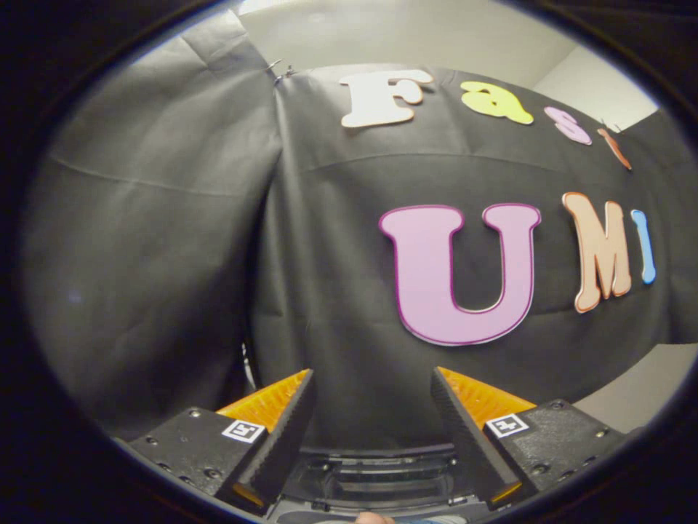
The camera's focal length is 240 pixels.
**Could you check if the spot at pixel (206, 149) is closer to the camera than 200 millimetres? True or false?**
false

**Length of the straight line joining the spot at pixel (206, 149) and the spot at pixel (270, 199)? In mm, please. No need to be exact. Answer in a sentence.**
It's about 177 millimetres.

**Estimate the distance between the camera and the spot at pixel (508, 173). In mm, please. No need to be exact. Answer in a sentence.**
I'd estimate 378 millimetres.

